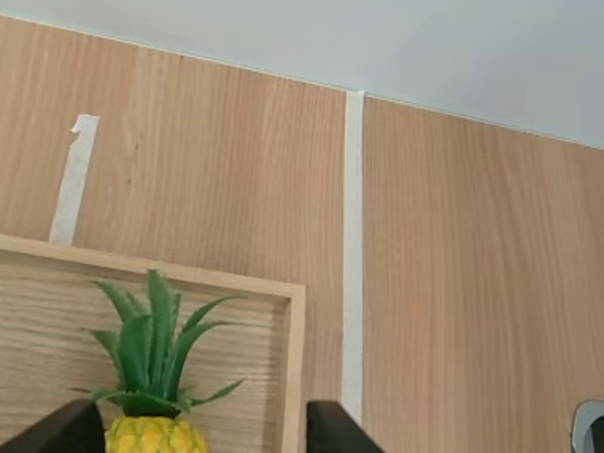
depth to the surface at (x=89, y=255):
30 centimeters
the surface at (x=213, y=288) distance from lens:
31 centimeters
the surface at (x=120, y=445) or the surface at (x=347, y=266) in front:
The surface at (x=120, y=445)
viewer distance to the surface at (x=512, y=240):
41 centimeters
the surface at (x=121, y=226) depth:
33 centimeters
